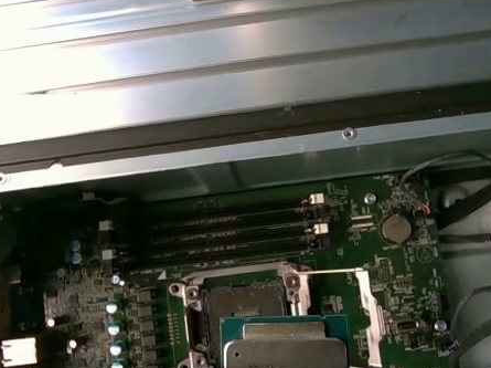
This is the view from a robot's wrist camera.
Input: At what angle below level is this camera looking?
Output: roughly 81°
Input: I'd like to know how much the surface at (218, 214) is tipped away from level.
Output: roughly 3°
